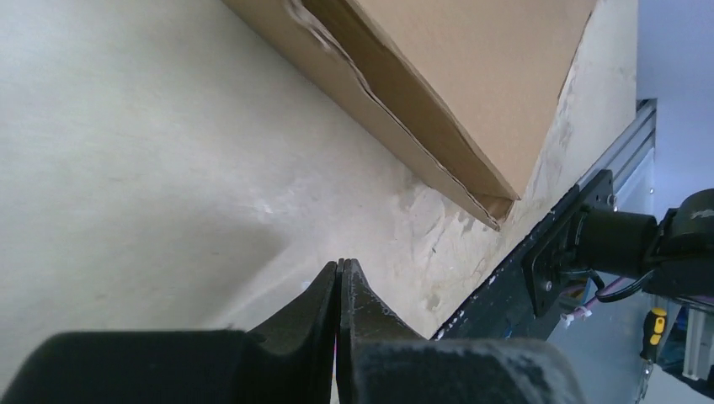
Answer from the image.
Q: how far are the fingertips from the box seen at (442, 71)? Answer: roughly 83 mm
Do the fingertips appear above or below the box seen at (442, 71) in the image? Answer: below
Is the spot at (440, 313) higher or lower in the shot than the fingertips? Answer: lower
